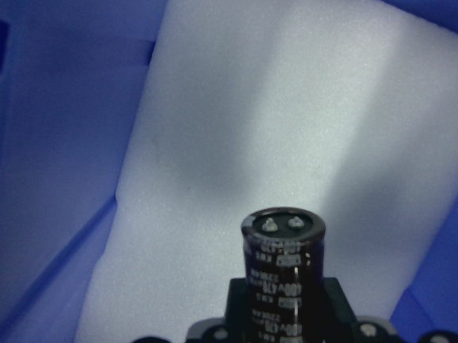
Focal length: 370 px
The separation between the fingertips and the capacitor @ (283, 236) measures 4.1 cm.
